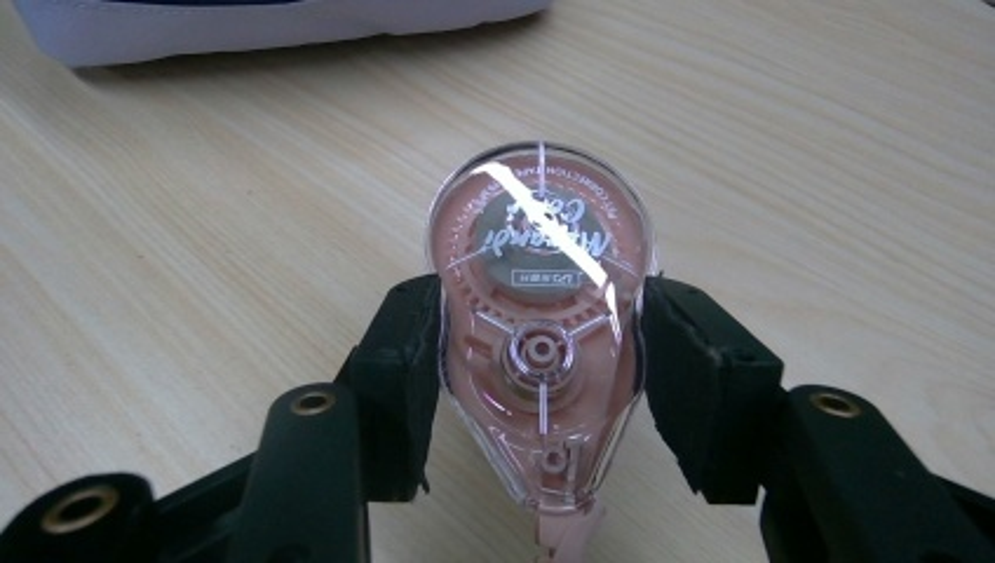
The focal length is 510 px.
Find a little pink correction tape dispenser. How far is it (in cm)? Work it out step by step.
Position in the image: (540, 240)
Endpoints: (518, 500), (549, 144)
Apparent span = sqrt((549 - 518)^2 + (500 - 144)^2) = 357 px
Actual span ≈ 6.4 cm
Distance = focal length * actual span / apparent span = 510 * 6.4 / 357 = 9.1 cm
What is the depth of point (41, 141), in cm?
19.7
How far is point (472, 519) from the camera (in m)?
0.133
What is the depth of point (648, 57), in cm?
23.3
